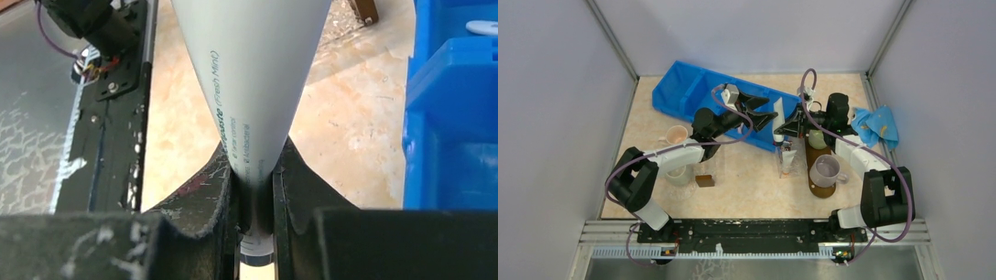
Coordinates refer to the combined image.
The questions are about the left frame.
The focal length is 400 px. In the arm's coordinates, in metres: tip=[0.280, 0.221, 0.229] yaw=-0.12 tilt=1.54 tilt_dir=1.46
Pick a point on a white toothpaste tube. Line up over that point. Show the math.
White toothpaste tube: at (251, 0)
Spot straight below the gripper: (367, 269)
Gap right in the image: about 0.031 m, after correcting for the viewing angle (in raw pixels, the point is left of the landing spot)
Gap up in the image: about -0.022 m, after correcting for the viewing angle (in raw pixels, the point is above the landing spot)
Image right, in the arm's axes = (cos(yaw), sin(yaw)) = (cos(-0.12), sin(-0.12)) = (0.993, -0.120)
Image up, in the arm's axes = (-sin(yaw), cos(yaw)) = (0.120, 0.993)
Move = gap right * image right + gap up * image up = 0.031 * (0.993, -0.120) + (-0.022) * (0.120, 0.993) = (0.028, -0.026) m
Goal = tip + move = (0.280, 0.221) + (0.028, -0.026) = (0.308, 0.195) m
Length of the move = sqrt(0.028^2 + (-0.026)^2) = 0.038 m
Lined up before moving (within 0.02 m)? 0.038 >= 0.02, so no
